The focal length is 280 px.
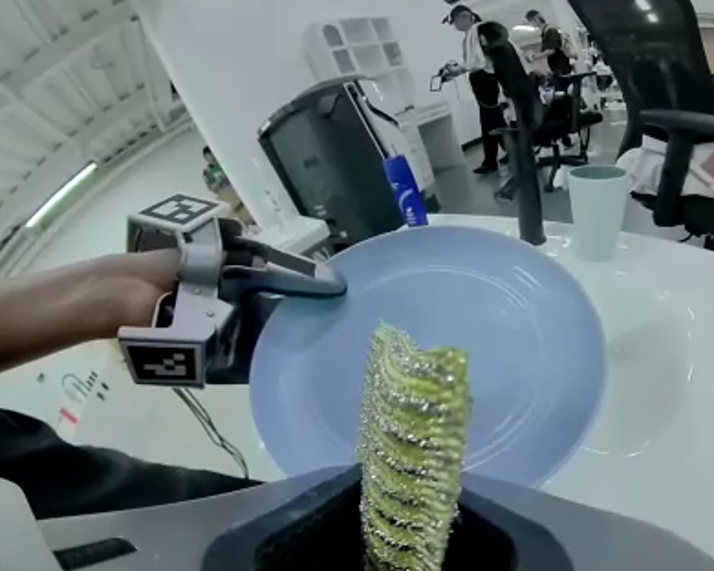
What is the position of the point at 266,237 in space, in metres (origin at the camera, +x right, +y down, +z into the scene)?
(-0.448, -0.245, 1.374)

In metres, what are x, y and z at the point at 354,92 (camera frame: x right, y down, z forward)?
(-0.038, -1.085, 1.445)

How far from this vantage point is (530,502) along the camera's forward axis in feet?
0.19

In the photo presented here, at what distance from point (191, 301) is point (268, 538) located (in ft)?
0.55

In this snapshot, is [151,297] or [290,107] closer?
[151,297]

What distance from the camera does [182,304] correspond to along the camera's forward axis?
0.18m

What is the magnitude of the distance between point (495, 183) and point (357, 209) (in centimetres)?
126.7

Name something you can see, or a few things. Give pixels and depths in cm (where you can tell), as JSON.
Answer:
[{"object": "scrubber", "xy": [409, 469], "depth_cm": 6.6}, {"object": "plate", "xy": [489, 352]}]

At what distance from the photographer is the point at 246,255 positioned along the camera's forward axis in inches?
9.07

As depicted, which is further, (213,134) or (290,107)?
(213,134)

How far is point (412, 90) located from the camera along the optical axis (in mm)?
2885

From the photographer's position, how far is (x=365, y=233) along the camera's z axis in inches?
63.60

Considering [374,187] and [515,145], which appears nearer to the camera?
[515,145]

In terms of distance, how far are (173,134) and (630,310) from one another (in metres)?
5.07

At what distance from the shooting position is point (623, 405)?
6.63 inches

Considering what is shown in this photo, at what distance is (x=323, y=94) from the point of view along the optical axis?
135.9 centimetres

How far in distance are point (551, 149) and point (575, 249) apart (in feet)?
6.35

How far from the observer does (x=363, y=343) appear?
0.24m
